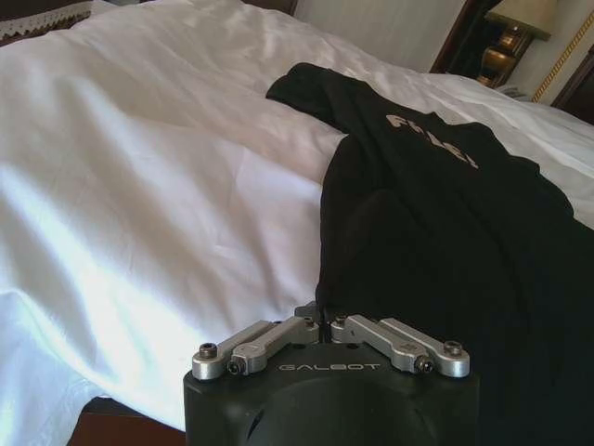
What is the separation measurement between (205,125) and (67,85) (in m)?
0.125

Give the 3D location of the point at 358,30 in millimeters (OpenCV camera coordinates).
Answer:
(557, -1839, 3378)

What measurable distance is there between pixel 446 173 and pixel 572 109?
220.1 centimetres

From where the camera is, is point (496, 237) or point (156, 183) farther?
point (496, 237)

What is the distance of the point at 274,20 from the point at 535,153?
91.5cm

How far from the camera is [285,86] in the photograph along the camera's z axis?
21.16 inches

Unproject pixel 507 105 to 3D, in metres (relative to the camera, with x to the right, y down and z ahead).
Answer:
(0.698, -0.411, 1.216)

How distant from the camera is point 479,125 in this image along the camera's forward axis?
2.314ft

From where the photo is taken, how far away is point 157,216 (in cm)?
23.8

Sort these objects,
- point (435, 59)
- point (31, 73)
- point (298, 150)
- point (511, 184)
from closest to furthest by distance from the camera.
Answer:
point (31, 73)
point (298, 150)
point (511, 184)
point (435, 59)

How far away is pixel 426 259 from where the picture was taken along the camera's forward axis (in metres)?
0.319

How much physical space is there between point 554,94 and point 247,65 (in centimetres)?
237.6

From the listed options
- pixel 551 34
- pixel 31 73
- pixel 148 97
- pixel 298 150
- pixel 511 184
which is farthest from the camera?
pixel 551 34

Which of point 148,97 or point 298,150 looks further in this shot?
point 298,150

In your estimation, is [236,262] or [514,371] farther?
[514,371]

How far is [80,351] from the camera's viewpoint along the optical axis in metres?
0.199

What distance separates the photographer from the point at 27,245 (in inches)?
7.33

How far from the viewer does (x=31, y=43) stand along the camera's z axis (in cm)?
28.7

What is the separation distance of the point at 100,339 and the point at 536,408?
33.0cm

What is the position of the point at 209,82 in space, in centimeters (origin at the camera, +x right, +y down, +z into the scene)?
(-10.7, -17.6, 43.8)

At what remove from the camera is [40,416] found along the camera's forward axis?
224 millimetres

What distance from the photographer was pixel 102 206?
216 millimetres

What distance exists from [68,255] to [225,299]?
0.093 metres
